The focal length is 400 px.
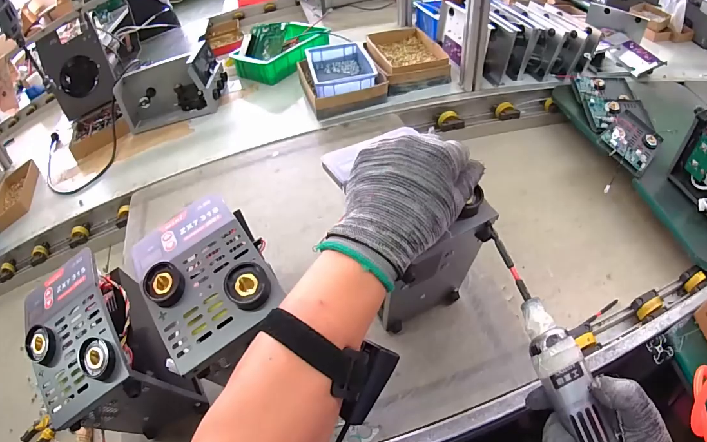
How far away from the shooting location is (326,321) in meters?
0.259

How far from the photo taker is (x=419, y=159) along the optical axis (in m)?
0.300

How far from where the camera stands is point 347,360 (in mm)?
257

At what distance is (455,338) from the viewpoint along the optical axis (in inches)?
19.14

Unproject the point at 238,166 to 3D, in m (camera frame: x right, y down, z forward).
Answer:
(-0.230, -0.110, 0.758)

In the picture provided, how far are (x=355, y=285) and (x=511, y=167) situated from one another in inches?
26.56

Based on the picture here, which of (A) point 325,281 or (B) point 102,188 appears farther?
(B) point 102,188

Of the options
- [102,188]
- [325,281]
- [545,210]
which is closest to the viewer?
[325,281]

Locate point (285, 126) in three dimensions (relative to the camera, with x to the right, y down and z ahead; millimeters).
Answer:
(-153, -206, 846)

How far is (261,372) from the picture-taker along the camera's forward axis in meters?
0.236

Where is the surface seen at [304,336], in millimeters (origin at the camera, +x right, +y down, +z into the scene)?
(-34, 75, 253)

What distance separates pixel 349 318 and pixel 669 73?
1310 mm

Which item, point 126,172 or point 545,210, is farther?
point 126,172

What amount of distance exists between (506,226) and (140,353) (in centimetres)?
63.6

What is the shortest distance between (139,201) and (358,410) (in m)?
0.665

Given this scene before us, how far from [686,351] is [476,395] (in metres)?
0.342

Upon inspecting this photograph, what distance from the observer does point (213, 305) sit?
0.320m

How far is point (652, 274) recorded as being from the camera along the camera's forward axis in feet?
1.867

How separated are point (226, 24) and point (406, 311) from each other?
151.0cm

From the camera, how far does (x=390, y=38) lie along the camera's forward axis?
961mm

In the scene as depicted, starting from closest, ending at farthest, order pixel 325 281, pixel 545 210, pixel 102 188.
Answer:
pixel 325 281 → pixel 545 210 → pixel 102 188

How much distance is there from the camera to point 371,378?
29.8 cm
